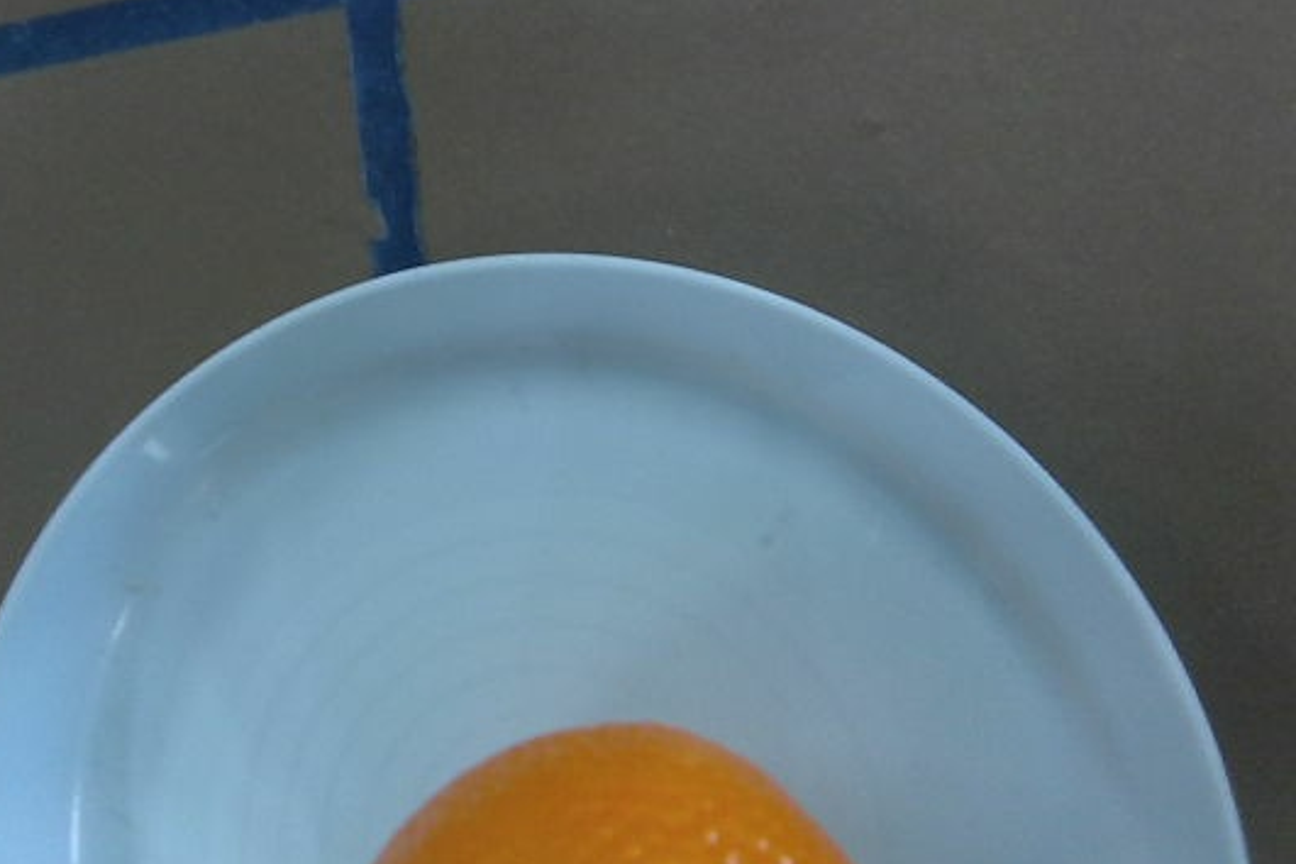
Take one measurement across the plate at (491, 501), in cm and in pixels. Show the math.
Physical span ≈ 16.6 cm
Edge pixels: (6, 602), (1143, 602)
Span in pixels = 1143 - 6 = 1137 px
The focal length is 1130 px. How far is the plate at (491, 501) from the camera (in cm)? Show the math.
Depth = focal length × physical span / span in pixels = 1130 × 16.6 / 1137 = 16.5 cm
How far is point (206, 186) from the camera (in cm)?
20.2
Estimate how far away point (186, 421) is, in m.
0.180
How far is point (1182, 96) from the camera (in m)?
0.172
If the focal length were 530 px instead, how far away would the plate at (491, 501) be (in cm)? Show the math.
Depth = focal length × physical span / span in pixels = 530 × 16.6 / 1137 = 7.7 cm
